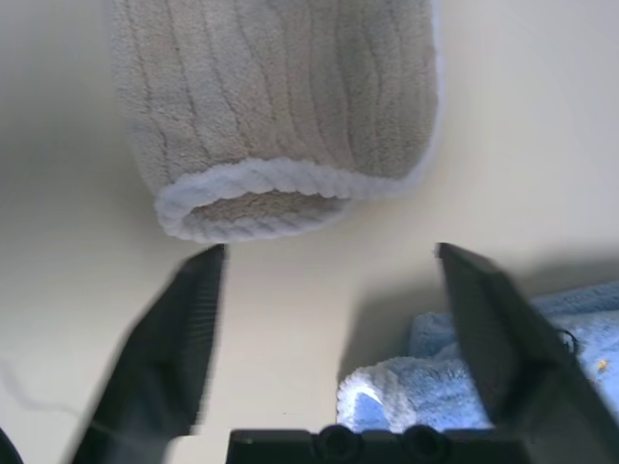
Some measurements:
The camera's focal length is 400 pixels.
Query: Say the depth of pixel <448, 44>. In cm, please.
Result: 17.7
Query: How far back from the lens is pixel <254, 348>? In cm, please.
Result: 18.6
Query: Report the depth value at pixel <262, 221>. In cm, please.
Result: 17.2
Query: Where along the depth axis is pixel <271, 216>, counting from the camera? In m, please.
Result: 0.173
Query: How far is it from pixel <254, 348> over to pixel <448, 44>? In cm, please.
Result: 16.4
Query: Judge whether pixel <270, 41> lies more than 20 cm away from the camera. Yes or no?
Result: no
